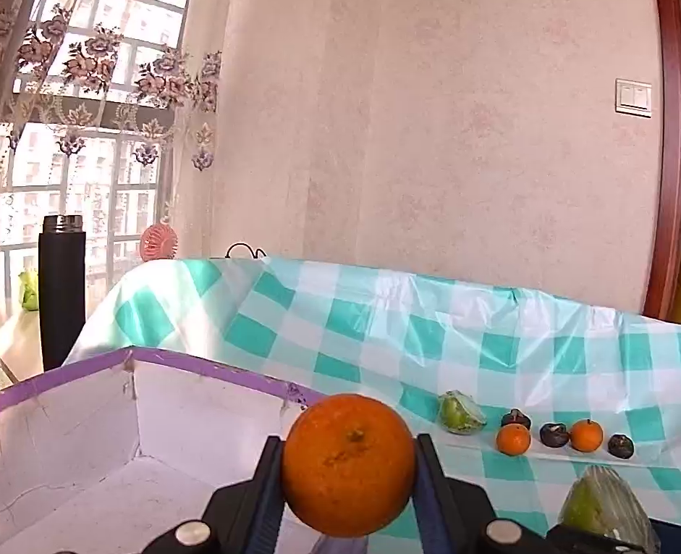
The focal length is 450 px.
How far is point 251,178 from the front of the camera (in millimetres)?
1161

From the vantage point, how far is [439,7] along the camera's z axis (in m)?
1.069

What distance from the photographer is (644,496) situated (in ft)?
1.190

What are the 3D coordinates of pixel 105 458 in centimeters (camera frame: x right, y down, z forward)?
(-21.9, 15.8, 34.4)

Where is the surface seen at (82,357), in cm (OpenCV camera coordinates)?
(-23.0, 6.4, 34.6)

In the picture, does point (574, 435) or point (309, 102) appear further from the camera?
point (309, 102)

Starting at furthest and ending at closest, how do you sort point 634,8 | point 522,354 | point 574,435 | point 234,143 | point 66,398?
point 234,143 > point 634,8 > point 522,354 > point 574,435 > point 66,398

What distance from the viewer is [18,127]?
763 mm

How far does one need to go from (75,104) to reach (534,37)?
1.154 meters

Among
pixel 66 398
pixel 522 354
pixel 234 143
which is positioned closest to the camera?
pixel 66 398

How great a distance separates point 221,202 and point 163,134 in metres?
0.266

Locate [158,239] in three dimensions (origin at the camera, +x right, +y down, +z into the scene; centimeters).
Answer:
(-37.9, -8.7, 88.0)

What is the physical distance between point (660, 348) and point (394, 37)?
41.55 inches

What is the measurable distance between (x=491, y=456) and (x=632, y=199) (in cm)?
73.4

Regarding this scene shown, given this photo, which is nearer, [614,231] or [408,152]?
[614,231]

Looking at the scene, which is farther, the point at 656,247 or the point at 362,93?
the point at 362,93

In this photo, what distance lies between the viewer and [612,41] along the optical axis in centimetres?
83.4

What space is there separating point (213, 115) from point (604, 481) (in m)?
1.262

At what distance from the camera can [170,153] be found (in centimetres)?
122.5

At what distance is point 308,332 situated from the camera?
59.7 cm

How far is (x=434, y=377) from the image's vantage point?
23.56 inches

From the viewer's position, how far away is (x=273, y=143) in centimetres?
111.3

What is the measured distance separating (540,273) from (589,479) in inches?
35.19
